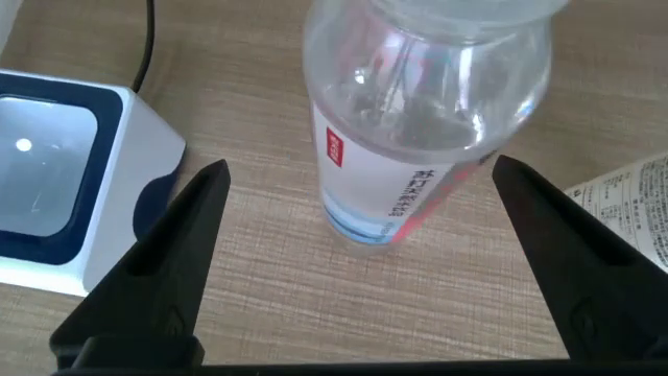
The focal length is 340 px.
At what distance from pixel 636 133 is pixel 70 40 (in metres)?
0.436

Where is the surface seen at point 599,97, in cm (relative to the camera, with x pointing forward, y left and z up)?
(25.4, -20.1, 6.5)

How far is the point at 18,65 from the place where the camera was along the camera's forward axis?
10.22 inches

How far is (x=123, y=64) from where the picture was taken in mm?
261

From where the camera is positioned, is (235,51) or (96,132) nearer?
(96,132)

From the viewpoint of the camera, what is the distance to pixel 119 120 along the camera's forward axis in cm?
17.4

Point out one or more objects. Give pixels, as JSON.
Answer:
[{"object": "clear bottle", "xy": [418, 136]}]

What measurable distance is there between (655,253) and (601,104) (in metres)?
0.158

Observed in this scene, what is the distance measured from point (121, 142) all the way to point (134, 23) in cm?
16.0

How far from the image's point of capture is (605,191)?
17.7cm

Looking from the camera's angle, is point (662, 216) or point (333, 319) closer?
point (662, 216)

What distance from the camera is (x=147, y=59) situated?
24.8 cm

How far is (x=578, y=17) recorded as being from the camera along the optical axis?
281 mm

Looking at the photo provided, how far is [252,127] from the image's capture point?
24.6cm

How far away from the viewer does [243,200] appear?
0.227 meters

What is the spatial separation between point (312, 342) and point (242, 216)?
8.9 centimetres

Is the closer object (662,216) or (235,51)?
(662,216)

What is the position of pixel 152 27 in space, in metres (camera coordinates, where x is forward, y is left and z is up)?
(0.251, 0.134, 0.116)
